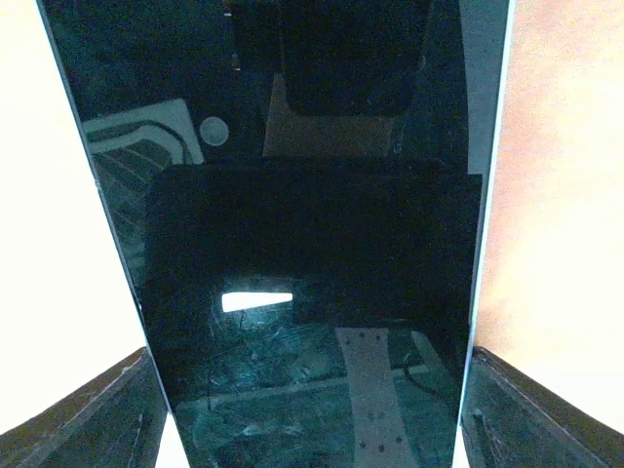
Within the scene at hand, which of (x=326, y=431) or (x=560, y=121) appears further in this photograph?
(x=326, y=431)

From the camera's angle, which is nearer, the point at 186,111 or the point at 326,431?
the point at 186,111

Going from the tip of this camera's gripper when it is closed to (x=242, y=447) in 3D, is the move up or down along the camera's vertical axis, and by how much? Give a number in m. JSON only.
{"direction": "down", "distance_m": 0.025}

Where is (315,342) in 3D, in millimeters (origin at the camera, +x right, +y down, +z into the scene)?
(2, 27, 93)

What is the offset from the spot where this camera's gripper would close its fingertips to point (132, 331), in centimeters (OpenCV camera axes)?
(-4.7, -0.8, 0.5)

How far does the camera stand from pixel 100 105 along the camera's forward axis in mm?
70

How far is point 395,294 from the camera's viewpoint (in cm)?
8.7

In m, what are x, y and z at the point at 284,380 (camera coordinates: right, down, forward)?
(-0.006, 0.038, 0.097)

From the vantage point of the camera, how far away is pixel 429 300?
0.287 feet

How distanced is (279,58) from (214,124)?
0.017 meters

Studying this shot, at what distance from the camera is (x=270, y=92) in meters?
0.070

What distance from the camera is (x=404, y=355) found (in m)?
0.093

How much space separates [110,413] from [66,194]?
5.0 cm

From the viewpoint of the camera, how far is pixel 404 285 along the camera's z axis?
86mm

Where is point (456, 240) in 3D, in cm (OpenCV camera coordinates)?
(3.2, 0.2, 8.2)

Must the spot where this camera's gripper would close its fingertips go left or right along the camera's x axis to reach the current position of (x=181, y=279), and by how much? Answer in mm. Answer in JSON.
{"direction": "left", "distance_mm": 29}

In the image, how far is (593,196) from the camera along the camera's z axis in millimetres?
78

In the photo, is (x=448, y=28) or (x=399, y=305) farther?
(x=399, y=305)

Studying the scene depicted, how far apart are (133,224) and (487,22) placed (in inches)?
3.02

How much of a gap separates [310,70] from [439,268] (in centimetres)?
4.9

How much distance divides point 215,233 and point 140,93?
1.20 inches

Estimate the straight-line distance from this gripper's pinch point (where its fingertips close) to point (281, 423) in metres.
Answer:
0.021

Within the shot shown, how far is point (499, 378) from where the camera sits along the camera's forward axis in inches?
2.80

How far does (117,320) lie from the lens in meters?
0.099

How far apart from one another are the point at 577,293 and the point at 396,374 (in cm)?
4.6
